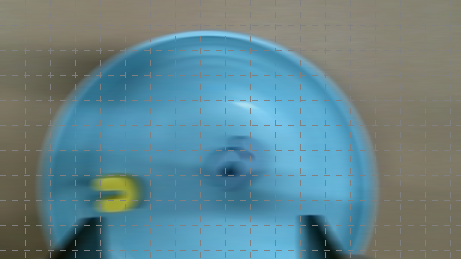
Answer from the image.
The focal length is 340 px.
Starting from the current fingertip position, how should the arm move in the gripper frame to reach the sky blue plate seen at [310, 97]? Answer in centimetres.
6.3 centimetres to the right / 5.5 centimetres up / 4.8 centimetres forward
